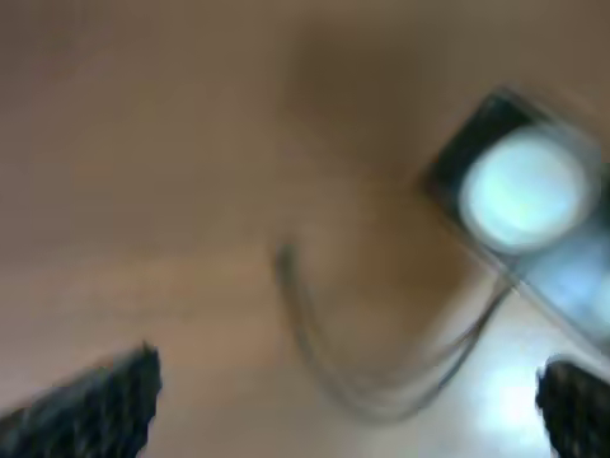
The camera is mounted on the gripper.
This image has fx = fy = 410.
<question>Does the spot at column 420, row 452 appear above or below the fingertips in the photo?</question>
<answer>Below</answer>
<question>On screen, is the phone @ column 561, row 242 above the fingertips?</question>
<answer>Yes</answer>
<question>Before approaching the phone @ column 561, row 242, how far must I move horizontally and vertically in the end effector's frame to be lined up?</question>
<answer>Right by 10.3 centimeters, then down by 2.4 centimeters</answer>
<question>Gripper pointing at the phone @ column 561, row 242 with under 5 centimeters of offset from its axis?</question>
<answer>No</answer>
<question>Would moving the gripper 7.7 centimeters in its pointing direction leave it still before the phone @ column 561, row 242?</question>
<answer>Yes</answer>
